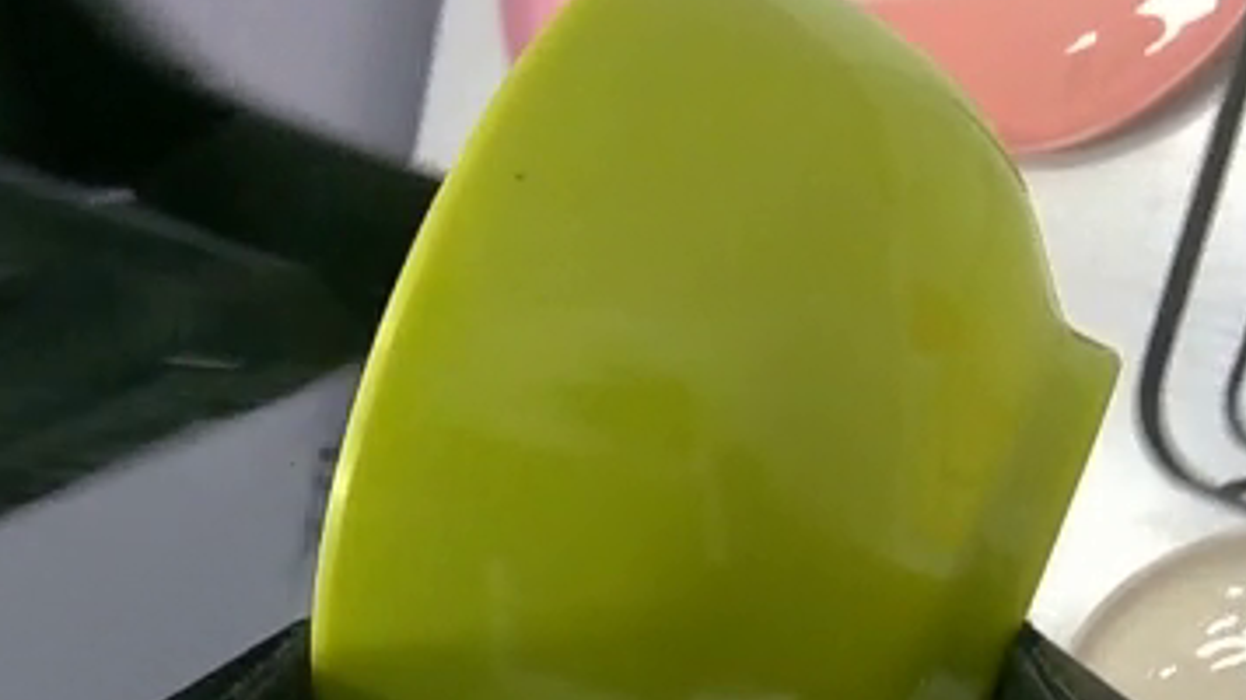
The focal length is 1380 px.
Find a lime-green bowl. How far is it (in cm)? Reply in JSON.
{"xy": [733, 400], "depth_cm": 11.9}
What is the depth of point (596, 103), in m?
0.121
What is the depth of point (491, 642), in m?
0.121
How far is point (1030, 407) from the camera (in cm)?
13.2
